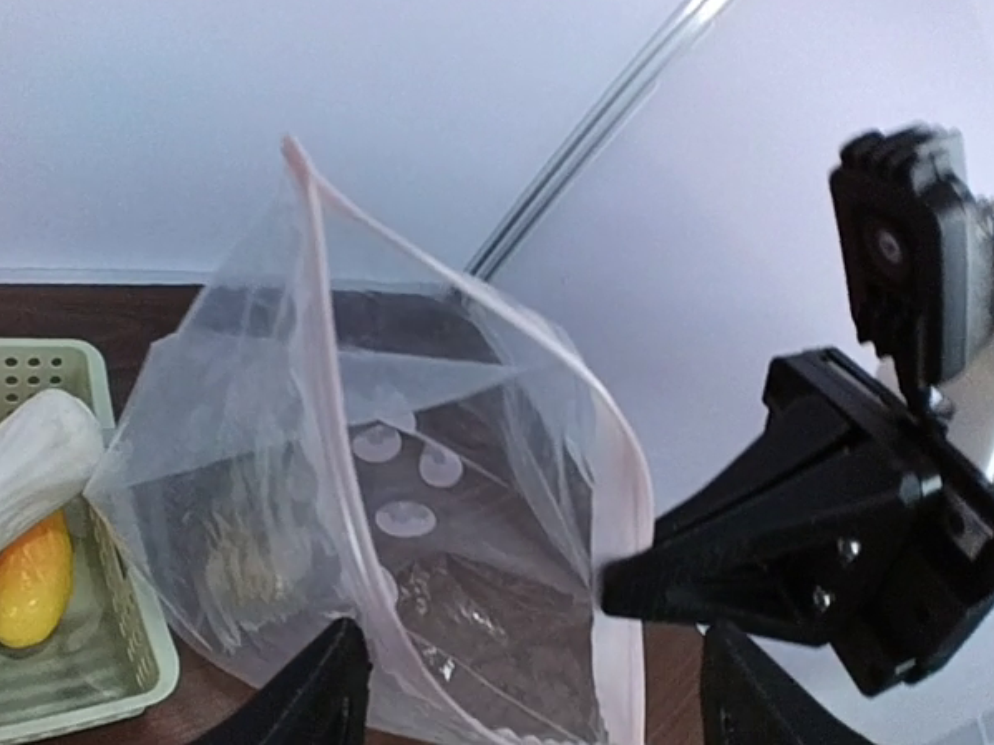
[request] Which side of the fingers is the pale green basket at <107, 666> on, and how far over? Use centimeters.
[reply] It comes to 23.3 cm left.
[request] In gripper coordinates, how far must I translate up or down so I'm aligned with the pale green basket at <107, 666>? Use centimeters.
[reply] The gripper should go 15.3 cm down.
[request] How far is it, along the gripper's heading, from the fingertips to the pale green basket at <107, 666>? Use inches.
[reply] 2.5 in ahead.
